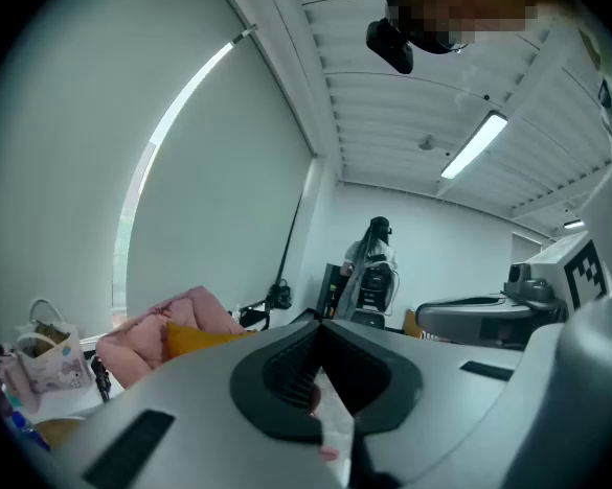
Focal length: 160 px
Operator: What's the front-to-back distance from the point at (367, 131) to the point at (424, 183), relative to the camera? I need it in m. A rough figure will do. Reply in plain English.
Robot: Along the optical axis, the point at (424, 183) lies beyond the point at (367, 131) by 0.6 m.
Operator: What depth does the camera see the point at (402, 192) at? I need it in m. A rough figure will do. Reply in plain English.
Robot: The camera depth at the point at (402, 192) is 2.6 m.
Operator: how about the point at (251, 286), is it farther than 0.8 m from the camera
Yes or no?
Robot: Yes.
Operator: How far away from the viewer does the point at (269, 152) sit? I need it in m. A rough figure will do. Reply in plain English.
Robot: In camera coordinates, the point at (269, 152) has a depth of 1.3 m.
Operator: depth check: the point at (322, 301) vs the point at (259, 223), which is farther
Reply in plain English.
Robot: For the point at (322, 301) versus the point at (259, 223), the deeper object is the point at (322, 301).
